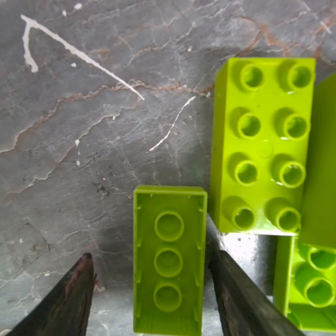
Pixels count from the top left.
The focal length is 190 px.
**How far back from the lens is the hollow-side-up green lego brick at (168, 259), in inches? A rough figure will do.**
Around 3 in.

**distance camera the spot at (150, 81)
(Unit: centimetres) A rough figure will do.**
Around 9 cm.

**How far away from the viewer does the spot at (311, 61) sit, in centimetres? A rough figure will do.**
Around 7 cm.

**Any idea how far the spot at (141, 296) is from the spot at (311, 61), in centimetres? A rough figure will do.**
Around 11 cm.

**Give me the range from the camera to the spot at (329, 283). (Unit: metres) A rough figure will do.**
Around 0.09 m.

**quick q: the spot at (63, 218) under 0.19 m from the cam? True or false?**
True.

